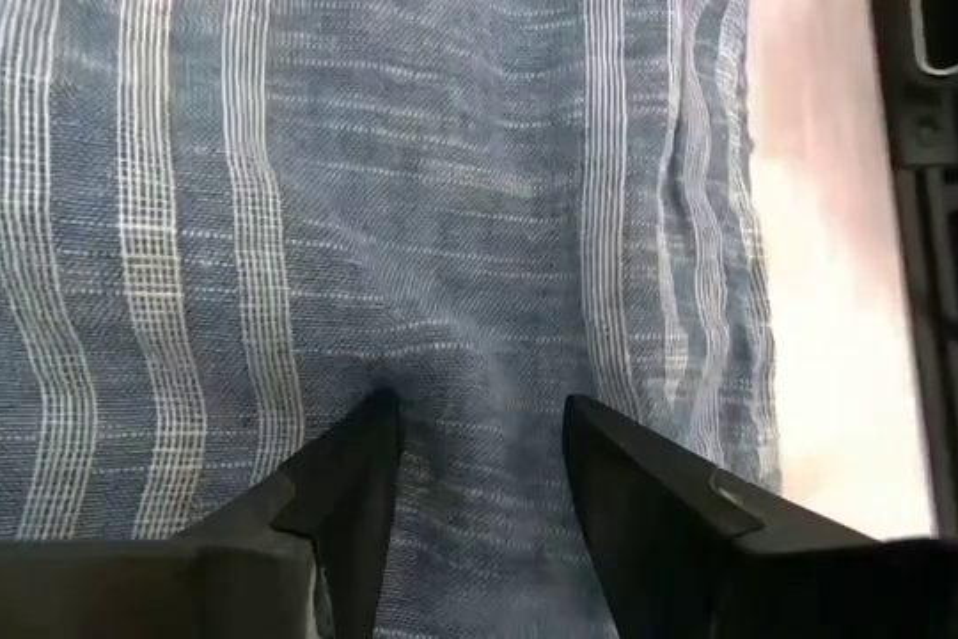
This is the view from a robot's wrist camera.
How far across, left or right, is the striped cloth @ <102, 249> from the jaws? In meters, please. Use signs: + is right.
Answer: -0.057
